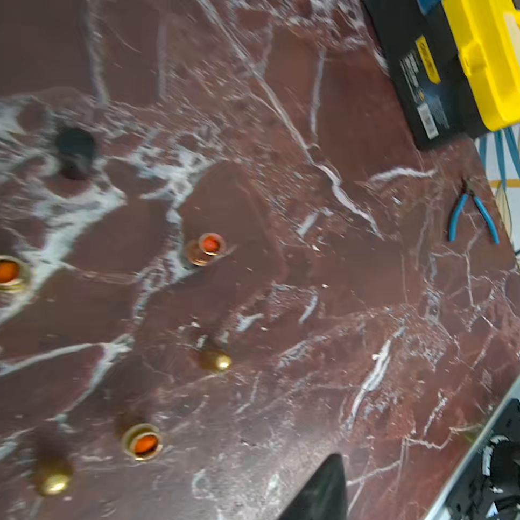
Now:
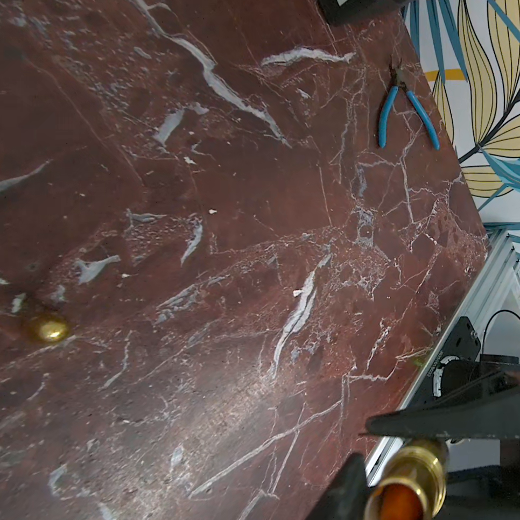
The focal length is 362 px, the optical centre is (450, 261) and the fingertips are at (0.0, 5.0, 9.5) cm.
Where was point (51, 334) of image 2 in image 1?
[223, 364]
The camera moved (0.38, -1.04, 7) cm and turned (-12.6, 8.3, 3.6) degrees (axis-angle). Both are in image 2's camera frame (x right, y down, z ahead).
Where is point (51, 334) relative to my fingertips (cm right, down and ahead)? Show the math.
Match in image 1: (223, 364)
Lens distortion: small
Corrected for the turn = (223, 364) rotated by (12.6, -8.3, -3.6) degrees = (160, 304)
Parallax in x = 160 - 51 = 109 px
Pixels from centre = 160 - 450 = -290 px
Depth = (focal length * move right - pixels from centre * move ahead) / parallax = (362 * 0.38 - (-290) * 7) / 109 = (137.56 - (-2030)) / 109 = 2167.56 / 109 = 19.9 cm
Right of the camera: about -22.1 cm
Down from the camera: about 3.8 cm
Offset = (right, down, depth) - fingertips = (-22.1, 3.8, 19.9) - (0.0, 5.0, 9.5) = (-22.1, -1.2, 10.4) cm
Is that point where the fingertips would close? no
